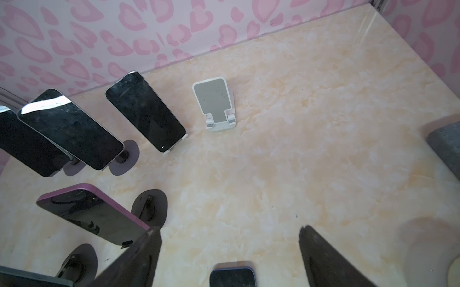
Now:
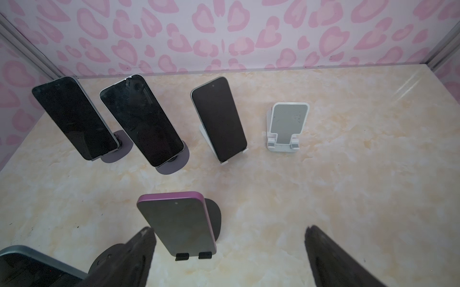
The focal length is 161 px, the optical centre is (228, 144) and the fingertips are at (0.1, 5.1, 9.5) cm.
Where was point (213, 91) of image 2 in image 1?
[126, 87]
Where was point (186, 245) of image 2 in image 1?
[125, 234]
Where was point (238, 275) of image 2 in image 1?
[182, 252]
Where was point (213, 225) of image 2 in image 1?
[150, 212]
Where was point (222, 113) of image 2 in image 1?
[146, 106]
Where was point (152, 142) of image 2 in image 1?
[85, 148]
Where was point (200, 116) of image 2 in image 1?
[123, 114]
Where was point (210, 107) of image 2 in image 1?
[130, 103]
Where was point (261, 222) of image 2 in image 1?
[203, 200]
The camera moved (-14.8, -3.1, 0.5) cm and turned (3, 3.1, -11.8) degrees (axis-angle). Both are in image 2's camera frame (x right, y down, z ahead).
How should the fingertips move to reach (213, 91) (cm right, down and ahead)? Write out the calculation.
Match in image 1: (126, 87)
Lens distortion: small
Corrected for the turn = (126, 87) rotated by (-3, -3.1, 11.8) degrees = (129, 74)
Disparity in x = 129 − 213 = -84 px
Pixels from centre = 129 − 228 = -99 px
Depth = (focal length × move right − pixels from centre × move ahead) ÷ disparity = (161 × (-14.8) − (-99) × 0.5) ÷ (-84) = (-2382.8 − (-49.5)) ÷ (-84) = -2333.3 ÷ (-84) = 27.8 cm
Right of the camera ≈ -2.6 cm
Down from the camera ≈ -8.5 cm
Offset = (right, down, depth) − fingertips = (-2.6, -8.5, 27.8) − (0.1, 5.1, 9.5) = (-2.7, -13.6, 18.3) cm
Would closing now pinch that exact spot? no
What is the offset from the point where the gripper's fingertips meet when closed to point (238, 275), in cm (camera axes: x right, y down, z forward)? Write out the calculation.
Match in image 1: (182, 252)
Lens distortion: small
Corrected for the turn = (182, 252) rotated by (-3, -3.1, 11.8) degrees = (147, 254)
Disparity in x = 147 − 238 = -91 px
Pixels from centre = 147 − 228 = -81 px
Depth = (focal length × move right − pixels from centre × move ahead) ÷ disparity = (161 × (-14.8) − (-81) × 0.5) ÷ (-91) = (-2382.8 − (-40.5)) ÷ (-91) = -2342.3 ÷ (-91) = 25.7 cm
Right of the camera ≈ 1.7 cm
Down from the camera ≈ 19.6 cm
Offset = (right, down, depth) − fingertips = (1.7, 19.6, 25.7) − (0.1, 5.1, 9.5) = (1.6, 14.5, 16.2) cm
Would closing now pinch that exact spot? no
